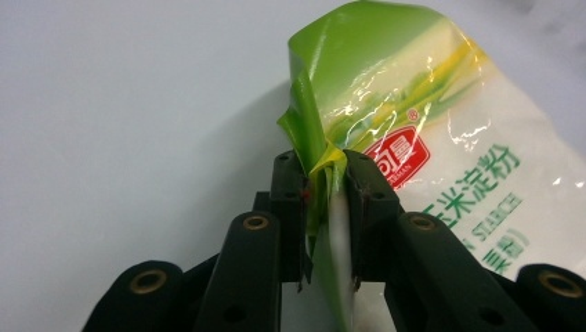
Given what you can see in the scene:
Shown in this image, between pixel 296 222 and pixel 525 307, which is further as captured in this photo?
pixel 296 222

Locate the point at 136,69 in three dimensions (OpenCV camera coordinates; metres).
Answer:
(-0.098, -0.060, 0.187)

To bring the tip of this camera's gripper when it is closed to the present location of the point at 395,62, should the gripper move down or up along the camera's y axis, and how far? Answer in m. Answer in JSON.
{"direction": "up", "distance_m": 0.046}

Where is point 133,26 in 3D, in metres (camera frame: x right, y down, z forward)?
(-0.110, -0.096, 0.205)

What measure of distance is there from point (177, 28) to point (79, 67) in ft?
0.218

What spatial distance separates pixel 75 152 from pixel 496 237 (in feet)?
0.667

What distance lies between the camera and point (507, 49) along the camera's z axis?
205mm

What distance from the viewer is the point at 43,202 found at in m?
0.145

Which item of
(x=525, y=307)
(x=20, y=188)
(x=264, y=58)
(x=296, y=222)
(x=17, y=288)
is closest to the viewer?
(x=525, y=307)

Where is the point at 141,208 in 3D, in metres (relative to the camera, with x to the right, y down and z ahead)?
(-0.074, 0.020, 0.145)

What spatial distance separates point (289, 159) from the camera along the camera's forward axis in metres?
0.100

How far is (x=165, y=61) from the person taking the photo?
0.627 feet

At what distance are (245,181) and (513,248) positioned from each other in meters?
0.120

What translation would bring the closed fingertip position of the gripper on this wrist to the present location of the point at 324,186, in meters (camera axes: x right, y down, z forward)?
(0.000, -0.001, -0.022)

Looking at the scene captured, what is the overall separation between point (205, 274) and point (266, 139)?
10.6 centimetres

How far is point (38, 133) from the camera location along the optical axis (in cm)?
16.3

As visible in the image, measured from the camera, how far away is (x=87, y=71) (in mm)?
185

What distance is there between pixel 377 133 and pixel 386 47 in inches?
1.25

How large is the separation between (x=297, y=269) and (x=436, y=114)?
81mm

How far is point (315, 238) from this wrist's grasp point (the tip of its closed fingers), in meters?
0.024

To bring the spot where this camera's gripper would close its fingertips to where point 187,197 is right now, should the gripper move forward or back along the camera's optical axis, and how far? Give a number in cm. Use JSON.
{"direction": "forward", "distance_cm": 3.5}

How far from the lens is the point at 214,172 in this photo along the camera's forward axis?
15.5 cm

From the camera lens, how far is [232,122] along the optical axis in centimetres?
17.0

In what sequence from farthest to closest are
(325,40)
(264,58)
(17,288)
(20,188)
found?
(264,58) → (20,188) → (17,288) → (325,40)

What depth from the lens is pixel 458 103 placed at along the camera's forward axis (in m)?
0.119

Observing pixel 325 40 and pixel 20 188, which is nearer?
pixel 325 40
